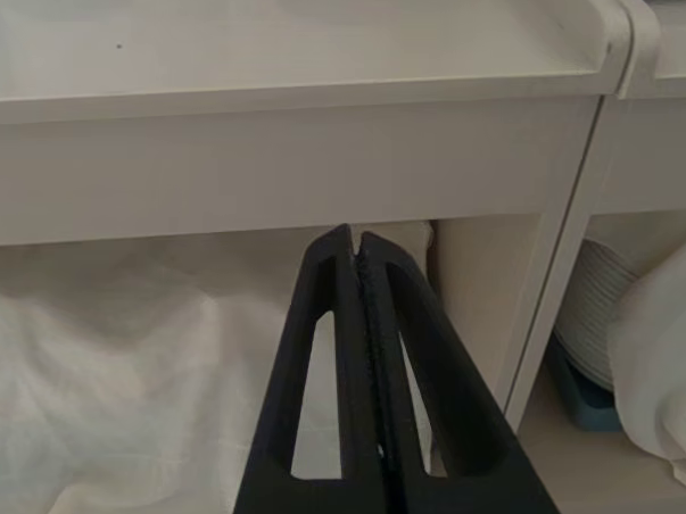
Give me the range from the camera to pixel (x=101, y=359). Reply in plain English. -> From where the picture was taken, pixel (x=101, y=359) is about 65.7 cm away.
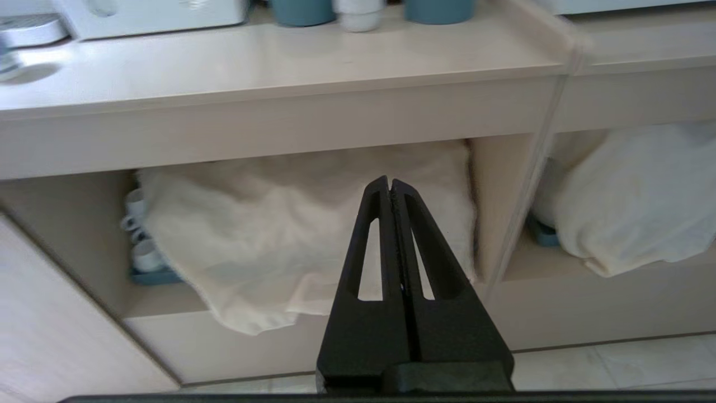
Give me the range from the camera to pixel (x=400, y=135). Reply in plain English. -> From where the picture was taken, pixel (x=400, y=135) is about 51.3 cm away.
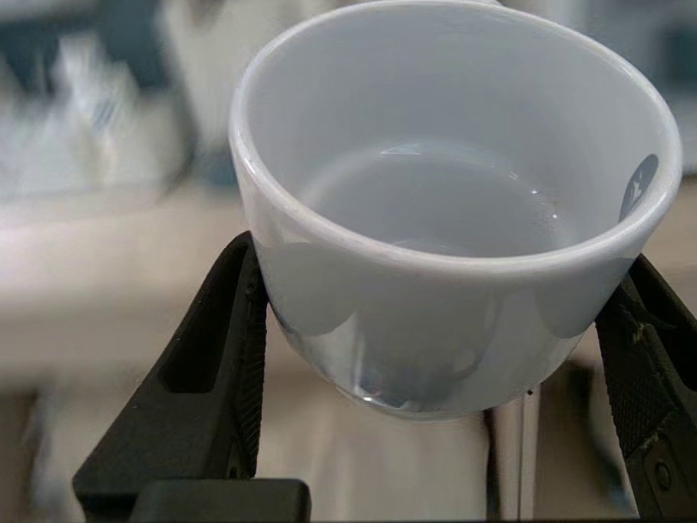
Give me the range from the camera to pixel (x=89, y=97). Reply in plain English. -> From where the picture was taken, pixel (x=89, y=97) is about 67.4 cm away.
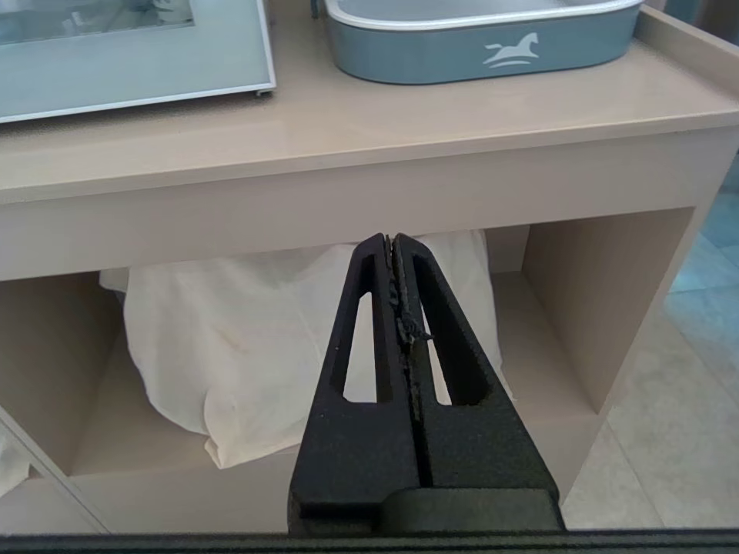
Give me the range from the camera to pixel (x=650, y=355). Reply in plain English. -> From where the picture was taken, pixel (x=650, y=355) is about 131.8 cm away.
